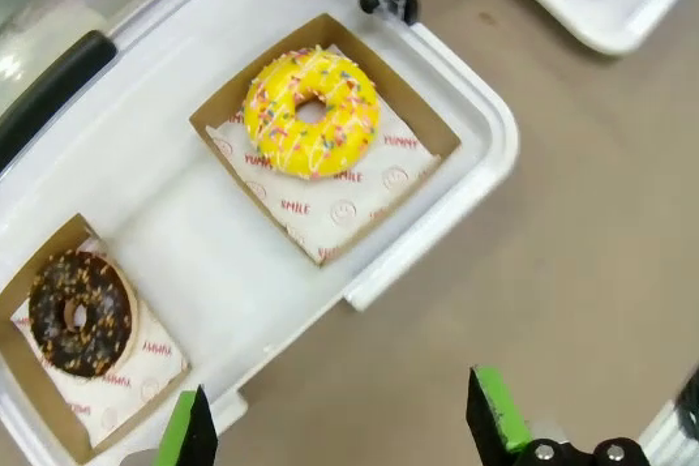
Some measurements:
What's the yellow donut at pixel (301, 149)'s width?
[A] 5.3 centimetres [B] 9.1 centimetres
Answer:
[B]
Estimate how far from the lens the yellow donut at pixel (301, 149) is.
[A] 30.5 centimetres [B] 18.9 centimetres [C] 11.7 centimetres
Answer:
[A]
